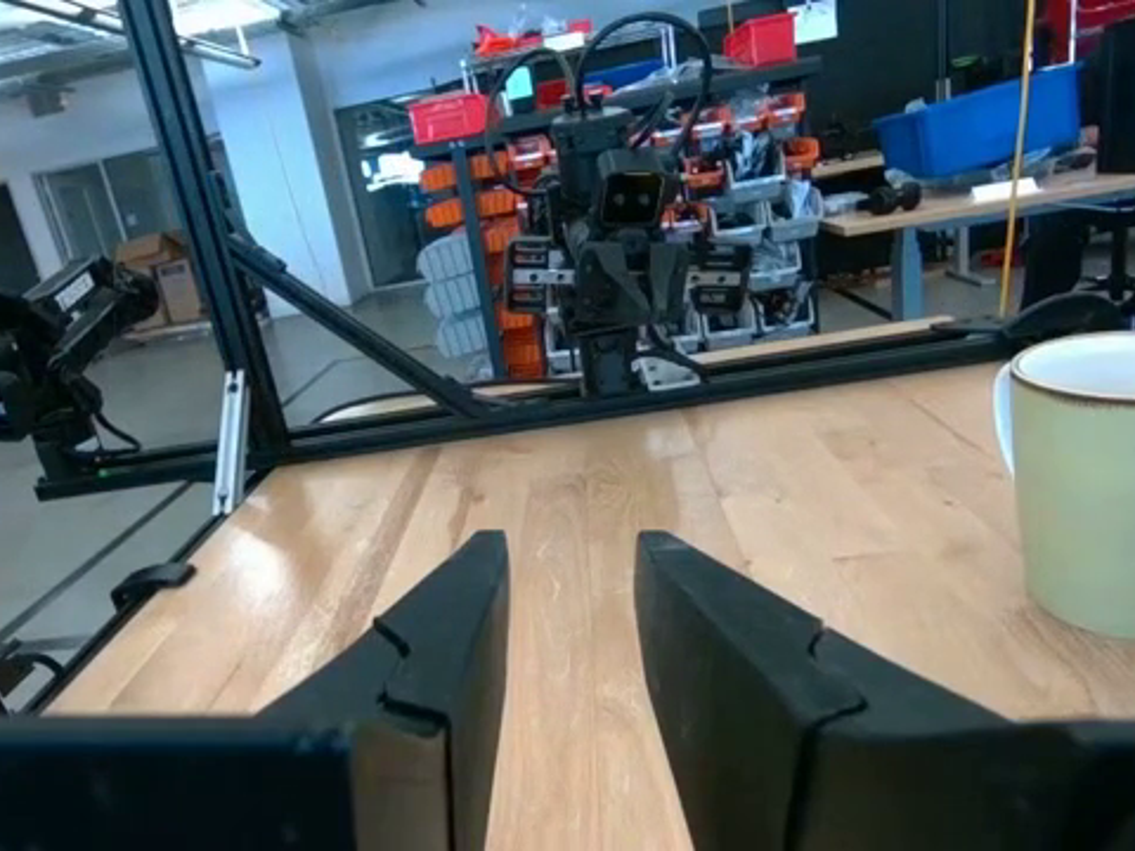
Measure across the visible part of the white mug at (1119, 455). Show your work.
Real span ≈ 13.7 cm
Opposite edges: (1119, 332), (1119, 637)
Span in pixels = 637 − 332 = 305 px
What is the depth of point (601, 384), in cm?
74.6
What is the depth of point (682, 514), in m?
0.527
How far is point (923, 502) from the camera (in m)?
0.479
